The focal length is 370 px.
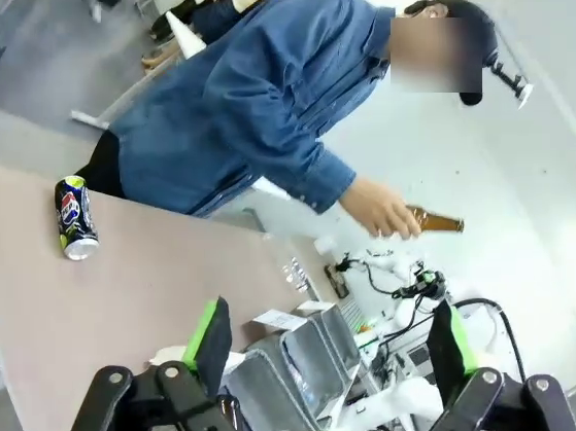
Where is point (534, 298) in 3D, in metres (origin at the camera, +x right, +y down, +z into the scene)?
(2.295, 0.759, 2.882)

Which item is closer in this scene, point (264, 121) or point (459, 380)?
point (459, 380)

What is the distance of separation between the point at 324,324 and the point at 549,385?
3.472 ft

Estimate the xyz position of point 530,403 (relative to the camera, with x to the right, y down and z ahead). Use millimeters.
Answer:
(63, 49, 74)

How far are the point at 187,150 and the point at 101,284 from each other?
382mm

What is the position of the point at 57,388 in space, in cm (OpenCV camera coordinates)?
(-26.6, 19.1, 33.4)

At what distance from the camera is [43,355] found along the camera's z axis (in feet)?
1.132

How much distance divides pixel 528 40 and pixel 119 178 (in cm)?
228.1

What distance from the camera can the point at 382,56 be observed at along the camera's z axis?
774 millimetres

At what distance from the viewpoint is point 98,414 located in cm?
7.5

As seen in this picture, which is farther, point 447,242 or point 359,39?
point 447,242

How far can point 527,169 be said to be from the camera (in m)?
2.569

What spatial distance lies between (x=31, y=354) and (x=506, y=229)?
11.690ft

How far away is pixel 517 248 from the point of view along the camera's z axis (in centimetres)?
298.5

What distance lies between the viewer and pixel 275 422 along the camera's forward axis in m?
0.625

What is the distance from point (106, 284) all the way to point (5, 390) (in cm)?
23.7

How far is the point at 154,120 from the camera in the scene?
790mm

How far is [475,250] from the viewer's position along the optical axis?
311.6 centimetres

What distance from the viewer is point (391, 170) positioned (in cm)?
343.9

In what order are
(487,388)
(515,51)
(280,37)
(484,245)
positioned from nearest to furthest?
1. (487,388)
2. (280,37)
3. (515,51)
4. (484,245)

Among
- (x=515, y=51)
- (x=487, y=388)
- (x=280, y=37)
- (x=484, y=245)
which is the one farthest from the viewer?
(x=484, y=245)

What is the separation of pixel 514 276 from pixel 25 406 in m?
3.602

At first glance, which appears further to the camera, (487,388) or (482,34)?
(482,34)
